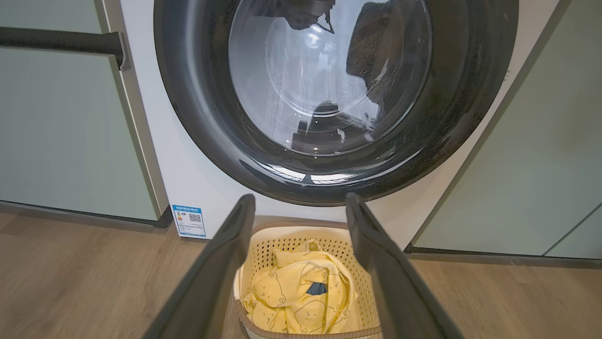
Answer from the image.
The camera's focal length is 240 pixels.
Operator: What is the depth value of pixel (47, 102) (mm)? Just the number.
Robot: 399
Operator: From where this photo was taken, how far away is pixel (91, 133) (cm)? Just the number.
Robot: 43.9
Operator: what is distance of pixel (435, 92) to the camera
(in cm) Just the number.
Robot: 36.1
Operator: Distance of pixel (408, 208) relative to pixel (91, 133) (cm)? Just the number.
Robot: 67.3
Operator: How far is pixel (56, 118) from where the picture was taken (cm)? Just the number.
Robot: 41.8
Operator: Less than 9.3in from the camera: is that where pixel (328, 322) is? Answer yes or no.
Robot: No.
